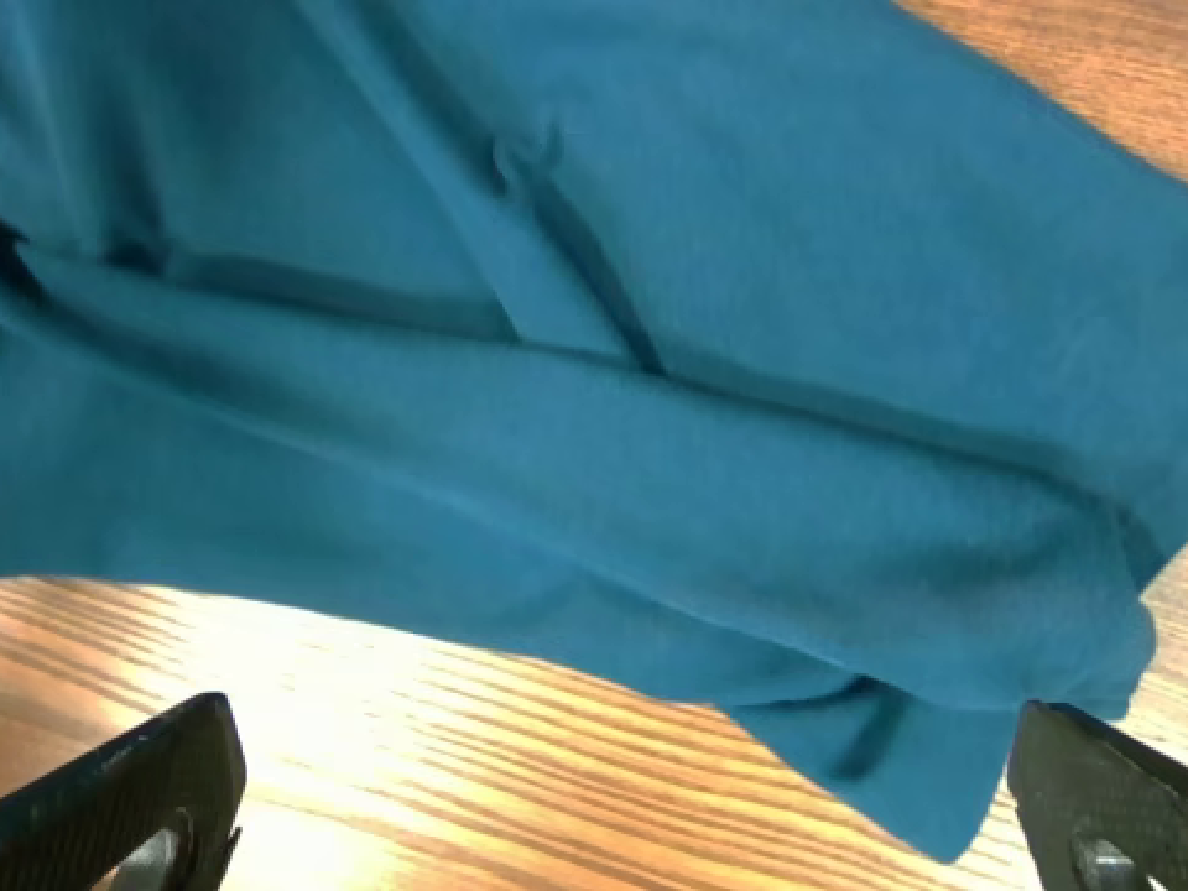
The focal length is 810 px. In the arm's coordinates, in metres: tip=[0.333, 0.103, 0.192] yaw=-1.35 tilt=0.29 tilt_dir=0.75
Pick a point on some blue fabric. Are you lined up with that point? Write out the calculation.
Blue fabric: at (632, 337)
Where the gripper would land: (728, 453)
Offset right in the image: about -0.036 m
Offset up in the image: about 0.038 m
Image right, in the arm's axes = (cos(yaw), sin(yaw)) = (cos(-1.35), sin(-1.35)) = (0.219, -0.976)
Image up, in the arm's axes = (-sin(yaw), cos(yaw)) = (0.976, 0.219)
Move = offset right * image right + offset up * image up = -0.036 * (0.219, -0.976) + 0.038 * (0.976, 0.219) = (0.029, 0.043) m
Goal = tip + move = (0.333, 0.103) + (0.029, 0.043) = (0.362, 0.146) m
Length of the move = sqrt(0.029^2 + 0.043^2) = 0.052 m
Lined up (within 0.02 m)? 0.052 >= 0.02, so no
